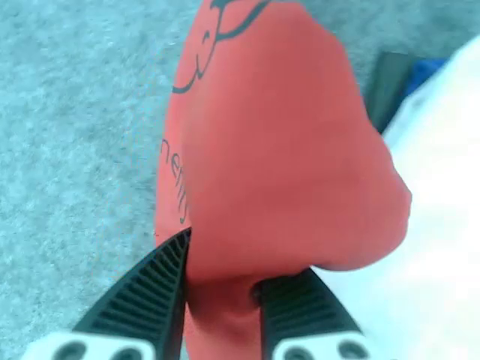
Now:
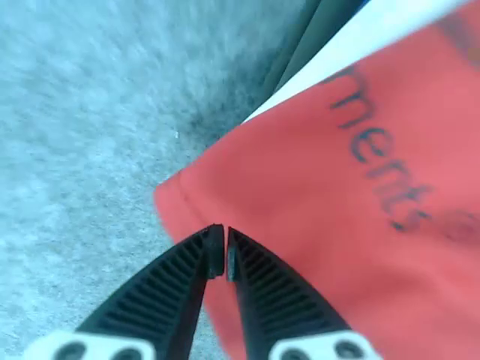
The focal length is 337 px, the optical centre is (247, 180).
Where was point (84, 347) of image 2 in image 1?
on the gripper
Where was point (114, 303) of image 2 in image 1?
on the gripper
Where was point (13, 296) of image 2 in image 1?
out of view
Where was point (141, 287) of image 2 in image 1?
on the gripper
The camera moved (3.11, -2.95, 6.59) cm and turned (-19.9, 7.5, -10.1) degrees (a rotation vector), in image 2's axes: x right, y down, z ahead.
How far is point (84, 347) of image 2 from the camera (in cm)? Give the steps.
Same point in image 1: it moves with the camera, so can't triangulate
Depth ≈ 7.2 cm
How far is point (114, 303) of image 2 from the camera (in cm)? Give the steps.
Same point in image 1: it moves with the camera, so can't triangulate
Depth ≈ 8.8 cm
